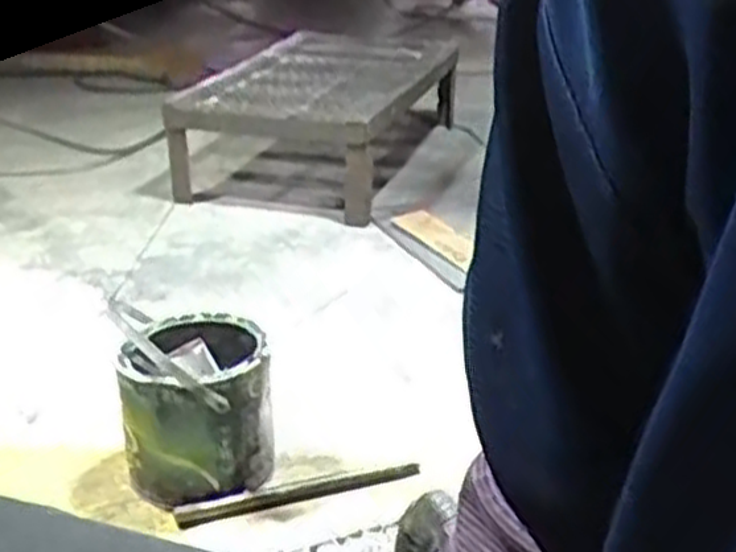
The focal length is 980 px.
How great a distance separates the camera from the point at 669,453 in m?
0.20

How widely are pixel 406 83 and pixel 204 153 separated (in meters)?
0.39

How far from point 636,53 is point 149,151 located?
60.87 inches

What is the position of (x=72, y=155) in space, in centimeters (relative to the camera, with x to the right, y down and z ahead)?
(-45.7, -18.7, 151.5)

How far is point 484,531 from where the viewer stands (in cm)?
30.3

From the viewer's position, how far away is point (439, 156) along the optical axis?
6.432ft

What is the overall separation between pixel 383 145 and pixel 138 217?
0.51m

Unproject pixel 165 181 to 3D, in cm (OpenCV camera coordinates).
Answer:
(-34.8, -16.3, 169.1)

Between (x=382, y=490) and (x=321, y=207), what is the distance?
679mm

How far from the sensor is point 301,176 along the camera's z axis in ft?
5.92

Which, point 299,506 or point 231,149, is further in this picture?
point 231,149

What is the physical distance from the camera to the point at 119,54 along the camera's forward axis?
1920 mm

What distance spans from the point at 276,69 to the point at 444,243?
1.608 feet

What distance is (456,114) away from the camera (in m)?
2.07

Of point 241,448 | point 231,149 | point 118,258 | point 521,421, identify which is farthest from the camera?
point 231,149

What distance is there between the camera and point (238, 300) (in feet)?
4.92

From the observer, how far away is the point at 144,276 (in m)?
1.44

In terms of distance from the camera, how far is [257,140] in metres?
1.85

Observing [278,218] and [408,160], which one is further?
[408,160]

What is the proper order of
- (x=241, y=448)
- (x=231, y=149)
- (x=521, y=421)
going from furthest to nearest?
(x=231, y=149) → (x=241, y=448) → (x=521, y=421)

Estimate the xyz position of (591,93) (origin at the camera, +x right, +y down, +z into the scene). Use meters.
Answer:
(0.049, -0.041, 0.218)

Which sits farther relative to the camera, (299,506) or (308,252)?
(308,252)

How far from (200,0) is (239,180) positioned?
92.3cm
